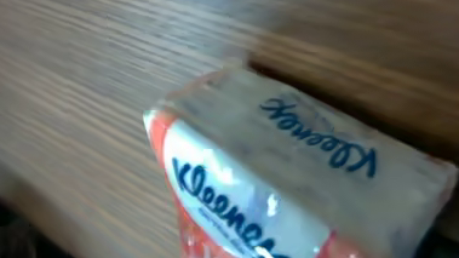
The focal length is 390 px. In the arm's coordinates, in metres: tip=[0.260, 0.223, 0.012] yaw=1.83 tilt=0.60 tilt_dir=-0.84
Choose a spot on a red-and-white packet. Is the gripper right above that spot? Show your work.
Red-and-white packet: pixel (310, 198)
Spot straight below the gripper: (266, 168)
Gap right in the picture ≈ 0.019 m
Gap up in the picture ≈ 0.032 m (measured parallel to the ground, though from here the point appears below the landing spot)
Picture right, in the arm's axes = (cos(yaw), sin(yaw)) = (cos(1.83), sin(1.83)) = (-0.256, 0.967)
Picture up, in the arm's axes = (-sin(yaw), cos(yaw)) = (-0.967, -0.256)
Move = gap right × picture right + gap up × picture up = 0.019 × (-0.256, 0.967) + 0.032 × (-0.967, -0.256) = (-0.036, 0.010) m
New position = tip + move = (0.260, 0.223) + (-0.036, 0.010) = (0.224, 0.233) m
Distance to move = √((-0.036)² + 0.010²) = 0.037 m
Lined up (within 0.02 m)? 0.037 ≥ 0.02, so no
